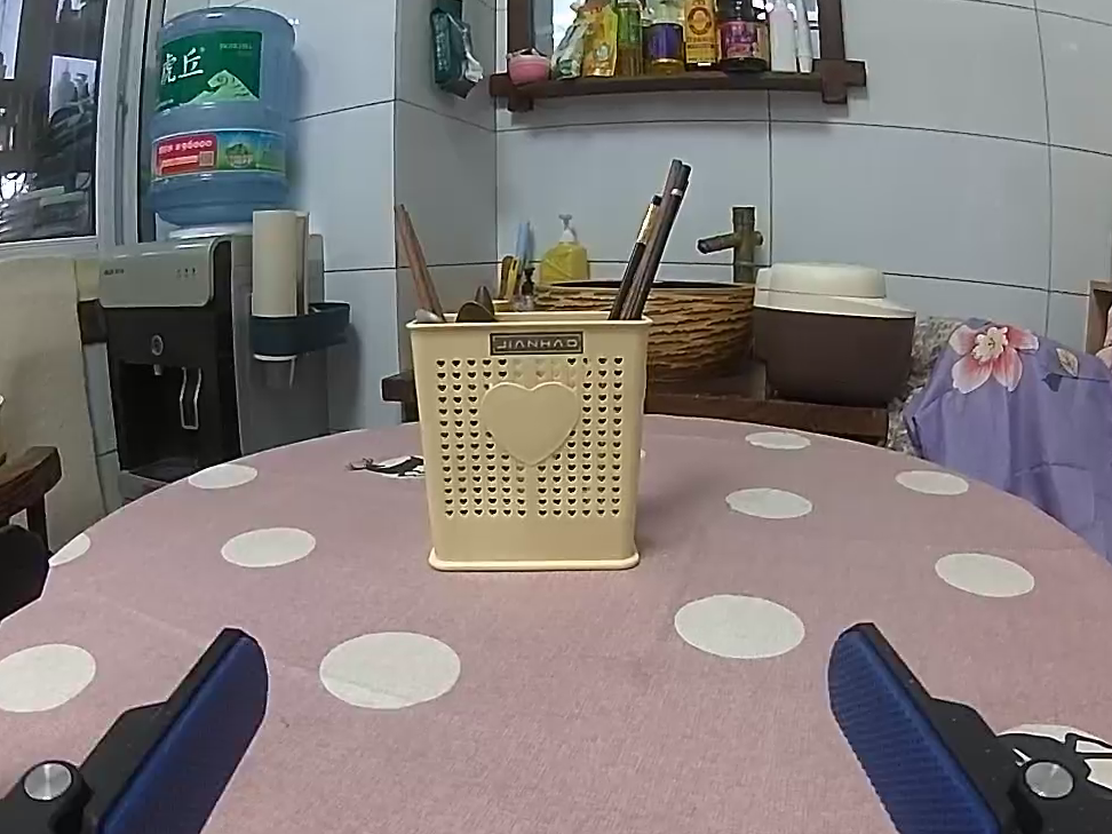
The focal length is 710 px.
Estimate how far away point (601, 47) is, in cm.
124.9
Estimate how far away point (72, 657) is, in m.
0.306
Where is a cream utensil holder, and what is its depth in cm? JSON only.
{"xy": [530, 403], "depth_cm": 40.7}
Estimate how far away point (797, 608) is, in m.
0.373
